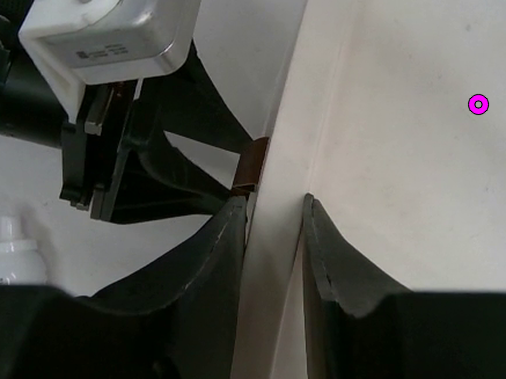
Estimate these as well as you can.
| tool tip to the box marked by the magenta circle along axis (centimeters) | 3.7 |
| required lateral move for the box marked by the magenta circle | right |
